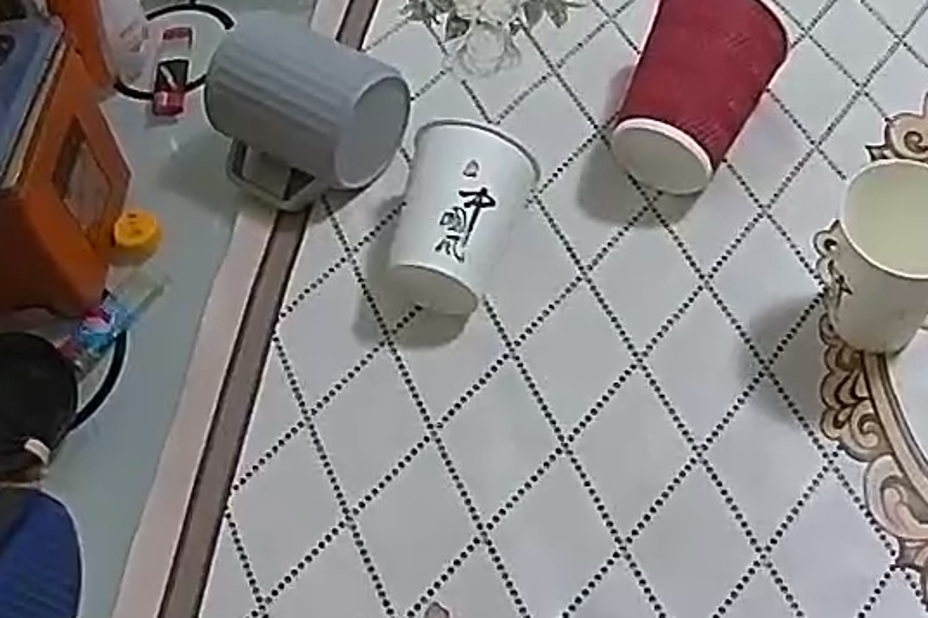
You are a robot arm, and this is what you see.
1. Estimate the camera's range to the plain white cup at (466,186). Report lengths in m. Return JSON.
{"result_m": 0.567}
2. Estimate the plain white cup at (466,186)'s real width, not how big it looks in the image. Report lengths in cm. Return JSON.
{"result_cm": 5.9}
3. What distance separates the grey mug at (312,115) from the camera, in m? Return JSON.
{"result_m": 0.600}
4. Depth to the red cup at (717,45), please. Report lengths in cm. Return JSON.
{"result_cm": 61.4}
